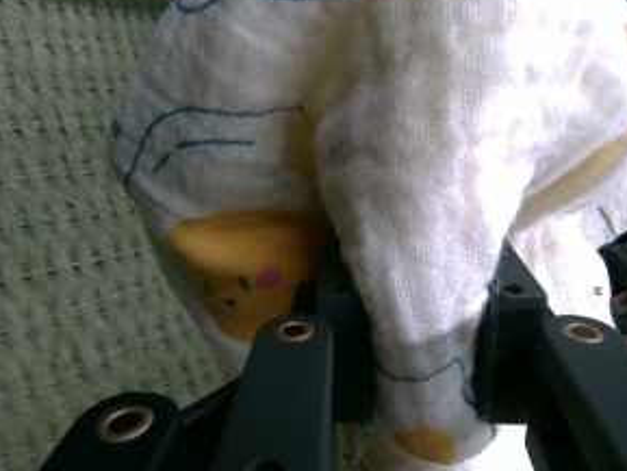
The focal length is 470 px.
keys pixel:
not in the image
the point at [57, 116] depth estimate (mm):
302
